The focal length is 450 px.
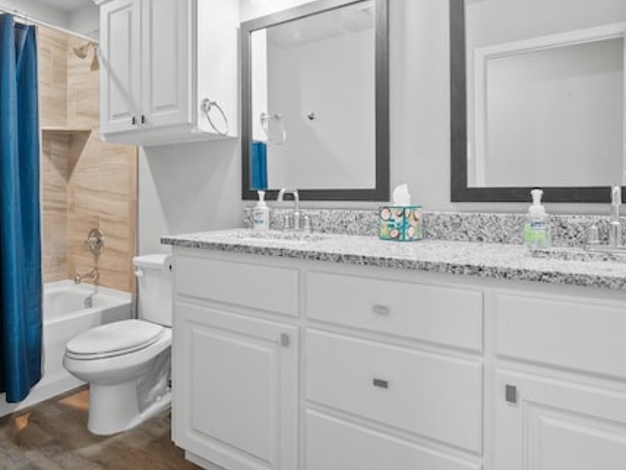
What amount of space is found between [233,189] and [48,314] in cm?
167

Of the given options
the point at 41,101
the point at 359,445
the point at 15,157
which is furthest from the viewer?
the point at 41,101

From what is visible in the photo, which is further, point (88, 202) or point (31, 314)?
point (88, 202)

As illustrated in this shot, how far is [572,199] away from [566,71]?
415 mm

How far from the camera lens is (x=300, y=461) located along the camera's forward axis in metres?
1.49

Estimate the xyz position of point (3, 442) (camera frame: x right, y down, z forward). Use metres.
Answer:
(-1.36, 0.91, 1.85)

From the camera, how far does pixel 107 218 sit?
276 centimetres

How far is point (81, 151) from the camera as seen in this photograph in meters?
2.93

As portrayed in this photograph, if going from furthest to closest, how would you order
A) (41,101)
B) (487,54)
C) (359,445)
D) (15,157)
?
1. (41,101)
2. (15,157)
3. (487,54)
4. (359,445)

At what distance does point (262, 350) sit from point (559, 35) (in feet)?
4.64

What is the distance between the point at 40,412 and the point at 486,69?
251cm

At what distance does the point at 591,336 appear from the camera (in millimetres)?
1080

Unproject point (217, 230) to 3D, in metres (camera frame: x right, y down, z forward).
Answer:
(-0.50, -0.02, 2.26)

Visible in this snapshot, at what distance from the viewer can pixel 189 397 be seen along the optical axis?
67.2 inches

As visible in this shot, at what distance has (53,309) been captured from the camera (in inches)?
112

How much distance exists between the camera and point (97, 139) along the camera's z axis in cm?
284

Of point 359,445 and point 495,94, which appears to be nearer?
point 359,445

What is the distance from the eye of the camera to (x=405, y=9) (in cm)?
177

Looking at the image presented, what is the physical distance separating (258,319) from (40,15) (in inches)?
108

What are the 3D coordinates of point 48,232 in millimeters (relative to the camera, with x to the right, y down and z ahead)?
(-1851, -18, 2920)

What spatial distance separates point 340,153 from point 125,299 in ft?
5.49

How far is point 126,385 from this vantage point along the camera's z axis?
2030mm

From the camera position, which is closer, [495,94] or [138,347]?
[495,94]
